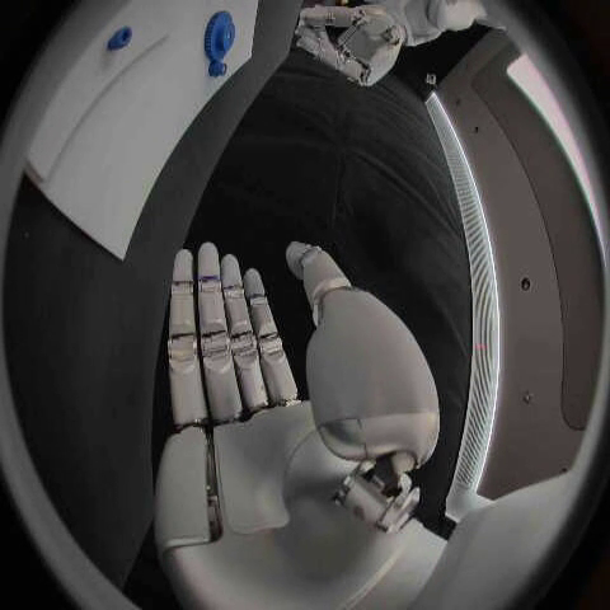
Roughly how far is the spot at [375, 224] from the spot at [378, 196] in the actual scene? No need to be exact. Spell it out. Sixteen centimetres
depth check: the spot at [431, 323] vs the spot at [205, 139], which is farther The spot at [431, 323]
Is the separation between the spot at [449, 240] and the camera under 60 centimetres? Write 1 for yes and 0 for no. 0
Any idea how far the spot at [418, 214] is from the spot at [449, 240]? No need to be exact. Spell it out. Forty-two centimetres
